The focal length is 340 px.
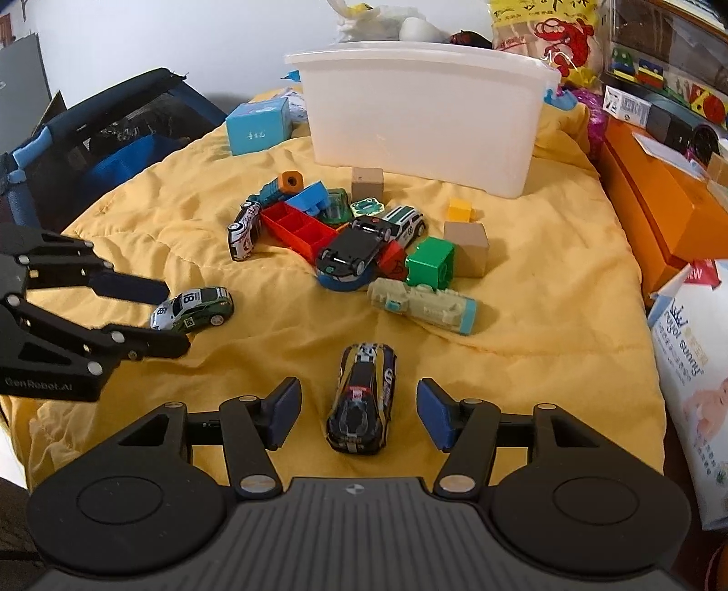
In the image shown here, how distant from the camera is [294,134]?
44.0 centimetres

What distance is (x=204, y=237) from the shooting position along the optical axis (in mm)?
281

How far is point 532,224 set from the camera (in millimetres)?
264

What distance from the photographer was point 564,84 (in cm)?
40.1

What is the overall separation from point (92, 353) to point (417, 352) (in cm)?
17.3

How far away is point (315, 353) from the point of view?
192 millimetres

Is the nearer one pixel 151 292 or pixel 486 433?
pixel 486 433

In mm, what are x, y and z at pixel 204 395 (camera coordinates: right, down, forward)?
(-90, 52, 176)

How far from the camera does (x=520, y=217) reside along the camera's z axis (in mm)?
276

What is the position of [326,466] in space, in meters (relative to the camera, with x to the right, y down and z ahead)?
(-0.016, 0.077, 0.149)

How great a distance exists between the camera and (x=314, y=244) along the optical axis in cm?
23.7

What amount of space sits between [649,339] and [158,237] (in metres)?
0.427

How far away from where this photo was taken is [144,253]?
27.2 centimetres

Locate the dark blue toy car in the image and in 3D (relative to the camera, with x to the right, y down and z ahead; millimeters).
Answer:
[362,403], at (1, 46, 155)

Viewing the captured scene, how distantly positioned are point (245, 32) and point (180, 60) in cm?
29.4

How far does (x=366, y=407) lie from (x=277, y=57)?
1026mm

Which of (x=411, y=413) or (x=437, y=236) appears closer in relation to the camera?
(x=411, y=413)

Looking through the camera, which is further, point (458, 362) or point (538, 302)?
point (538, 302)
